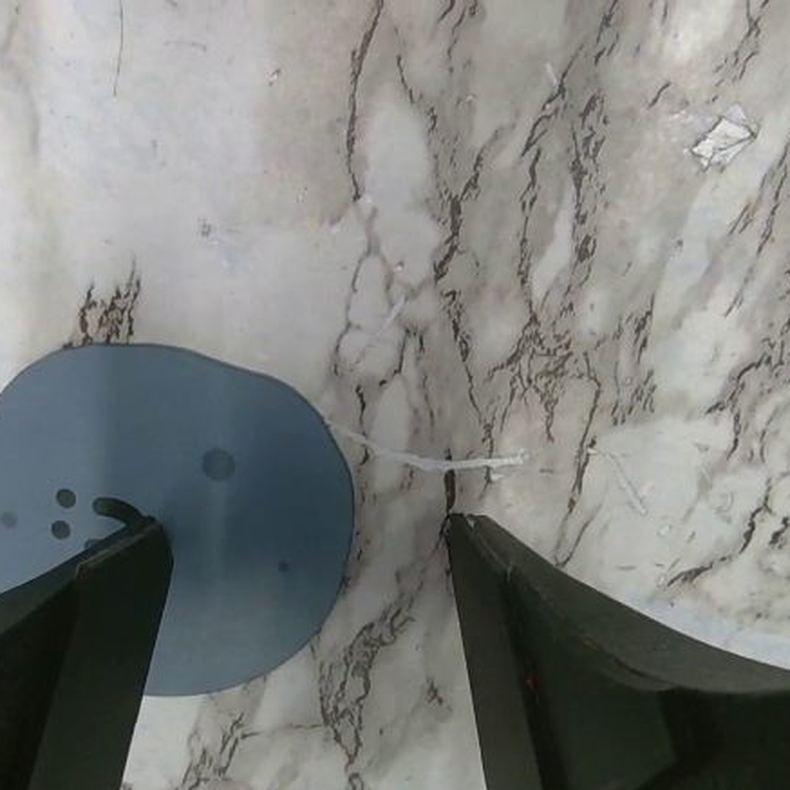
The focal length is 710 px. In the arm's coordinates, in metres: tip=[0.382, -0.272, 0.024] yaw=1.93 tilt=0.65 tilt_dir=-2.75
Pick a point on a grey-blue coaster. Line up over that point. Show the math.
Grey-blue coaster: pixel (201, 443)
Spot straight below the gripper: (310, 523)
Error right in the image ≈ -0.022 m
Error up in the image ≈ 0.018 m
Image right, in the arm's axes = (cos(yaw), sin(yaw)) = (cos(1.93), sin(1.93)) = (-0.352, 0.936)
Image up, in the arm's axes = (-sin(yaw), cos(yaw)) = (-0.936, -0.352)
Move = error right × image right + error up × image up = -0.022 × (-0.352, 0.936) + 0.018 × (-0.936, -0.352) = (-0.009, -0.027) m
Goal = tip + move = (0.382, -0.272) + (-0.009, -0.027) = (0.373, -0.299) m
Length of the move = √((-0.009)² + (-0.027)²) = 0.028 m
Lined up before the move (within 0.02 m)? 0.028 ≥ 0.02, so no
